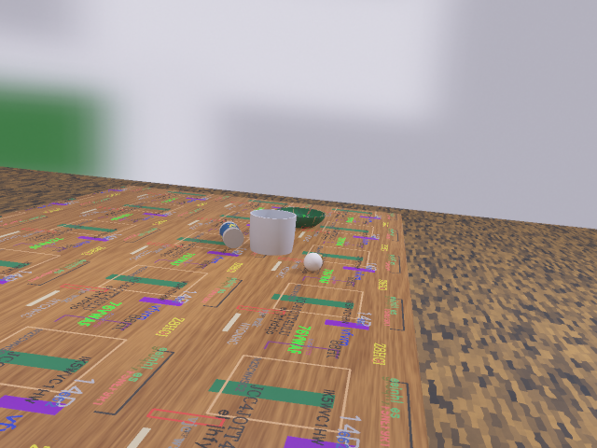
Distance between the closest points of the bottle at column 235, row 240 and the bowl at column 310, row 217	7 inches
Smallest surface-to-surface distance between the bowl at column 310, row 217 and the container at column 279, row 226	7 inches
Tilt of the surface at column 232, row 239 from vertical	0 degrees
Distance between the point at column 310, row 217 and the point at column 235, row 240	15 inches
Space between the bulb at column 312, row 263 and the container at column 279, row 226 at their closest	4 inches
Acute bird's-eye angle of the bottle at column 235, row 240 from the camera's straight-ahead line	17 degrees
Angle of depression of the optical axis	12 degrees
